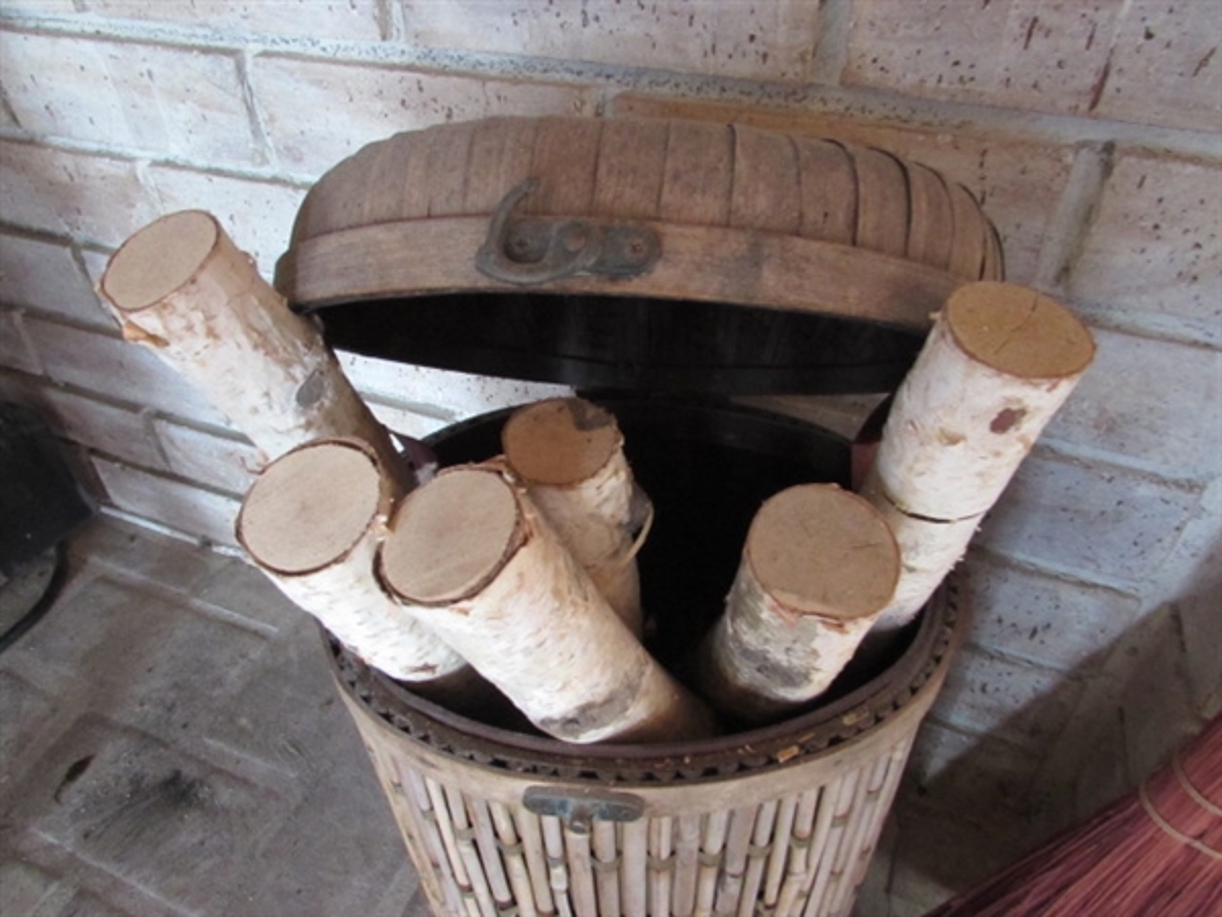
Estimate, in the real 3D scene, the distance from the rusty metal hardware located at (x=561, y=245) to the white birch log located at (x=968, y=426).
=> roughly 206 millimeters
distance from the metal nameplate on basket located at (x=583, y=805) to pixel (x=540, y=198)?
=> Somewhere around 305 millimeters.
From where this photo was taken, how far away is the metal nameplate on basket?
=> The depth is 666 millimeters.
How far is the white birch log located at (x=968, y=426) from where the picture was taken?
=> Approximately 604 millimeters.
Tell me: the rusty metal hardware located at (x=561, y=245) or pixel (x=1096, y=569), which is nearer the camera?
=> Going with the rusty metal hardware located at (x=561, y=245).
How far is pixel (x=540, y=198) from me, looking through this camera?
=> It's roughly 617 millimeters from the lens.
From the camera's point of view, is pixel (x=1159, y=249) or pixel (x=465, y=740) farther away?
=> My answer is pixel (x=1159, y=249).
